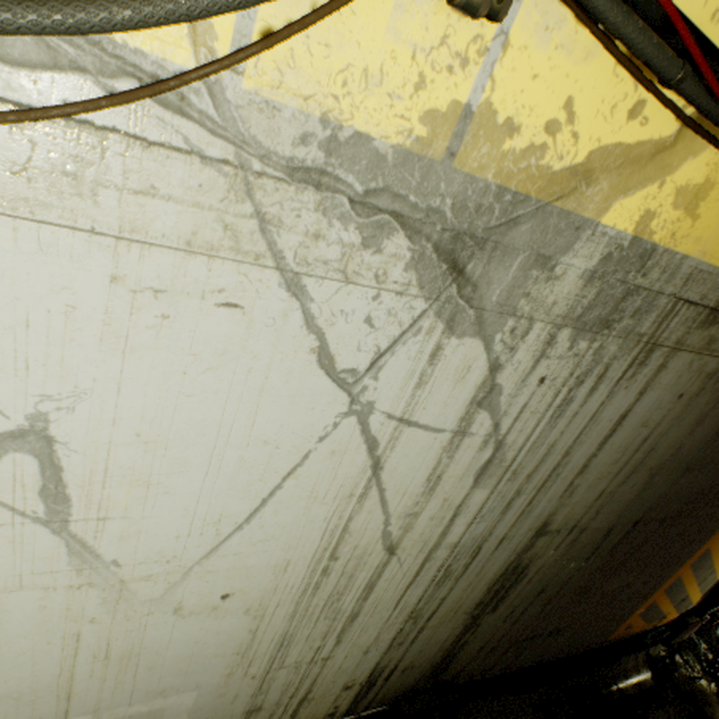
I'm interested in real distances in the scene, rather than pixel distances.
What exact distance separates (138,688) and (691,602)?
7340 millimetres

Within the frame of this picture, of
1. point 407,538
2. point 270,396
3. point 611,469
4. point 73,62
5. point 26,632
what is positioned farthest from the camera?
point 611,469

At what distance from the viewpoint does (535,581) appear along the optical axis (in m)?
4.30

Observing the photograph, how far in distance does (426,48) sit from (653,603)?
700 cm

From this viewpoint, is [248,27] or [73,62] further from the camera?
[248,27]

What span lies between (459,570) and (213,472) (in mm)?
2253

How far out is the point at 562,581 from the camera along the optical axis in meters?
4.56

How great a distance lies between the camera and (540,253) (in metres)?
2.22

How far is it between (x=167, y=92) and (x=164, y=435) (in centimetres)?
117

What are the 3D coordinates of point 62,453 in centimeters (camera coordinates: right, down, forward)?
(-108, 34, 177)

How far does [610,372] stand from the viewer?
295 centimetres

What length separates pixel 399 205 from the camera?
182 centimetres

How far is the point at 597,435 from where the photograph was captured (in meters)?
3.31

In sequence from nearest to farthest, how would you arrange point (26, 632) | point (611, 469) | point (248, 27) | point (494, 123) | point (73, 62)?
point (73, 62)
point (248, 27)
point (494, 123)
point (26, 632)
point (611, 469)

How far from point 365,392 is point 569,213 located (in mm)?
1109

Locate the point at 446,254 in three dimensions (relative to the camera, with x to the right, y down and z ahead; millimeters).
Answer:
(331, -396, 2019)

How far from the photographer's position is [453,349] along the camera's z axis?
2324mm

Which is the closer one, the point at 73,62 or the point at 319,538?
the point at 73,62

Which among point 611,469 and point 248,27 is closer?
point 248,27

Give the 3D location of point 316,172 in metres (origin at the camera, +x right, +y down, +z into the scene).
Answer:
(-0.14, -0.58, 1.63)

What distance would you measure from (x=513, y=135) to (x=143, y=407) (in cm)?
163

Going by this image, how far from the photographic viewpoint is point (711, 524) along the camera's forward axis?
210 inches

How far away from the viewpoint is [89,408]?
1.72m
